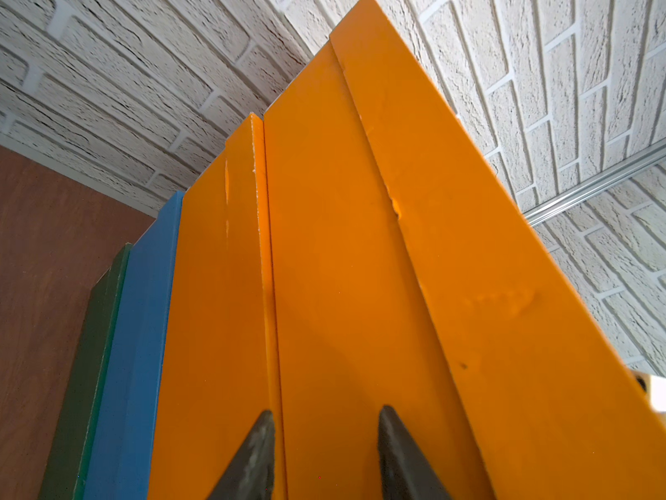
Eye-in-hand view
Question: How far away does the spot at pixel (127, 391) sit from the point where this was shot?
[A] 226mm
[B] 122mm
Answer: A

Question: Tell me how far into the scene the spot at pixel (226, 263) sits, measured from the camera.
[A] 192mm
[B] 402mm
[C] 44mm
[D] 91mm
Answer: A

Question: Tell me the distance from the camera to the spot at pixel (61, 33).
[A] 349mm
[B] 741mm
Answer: A

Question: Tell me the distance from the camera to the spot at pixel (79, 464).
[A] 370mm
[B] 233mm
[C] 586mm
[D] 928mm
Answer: B

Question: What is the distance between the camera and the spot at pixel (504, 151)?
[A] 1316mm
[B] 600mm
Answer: B

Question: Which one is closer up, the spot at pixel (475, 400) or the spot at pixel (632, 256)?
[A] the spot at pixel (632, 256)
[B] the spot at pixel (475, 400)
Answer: B

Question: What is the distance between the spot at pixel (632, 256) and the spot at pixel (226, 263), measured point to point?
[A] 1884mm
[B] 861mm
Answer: B

